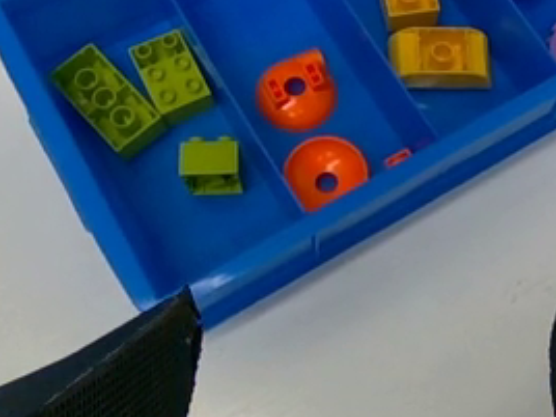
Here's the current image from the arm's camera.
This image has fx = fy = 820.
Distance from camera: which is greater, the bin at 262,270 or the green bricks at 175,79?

the green bricks

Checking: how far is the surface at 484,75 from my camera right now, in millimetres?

476 millimetres

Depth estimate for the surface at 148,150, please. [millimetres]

492 millimetres

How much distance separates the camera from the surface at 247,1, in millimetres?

522 millimetres

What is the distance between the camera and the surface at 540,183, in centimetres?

47.8 centimetres

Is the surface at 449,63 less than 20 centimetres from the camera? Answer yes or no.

no

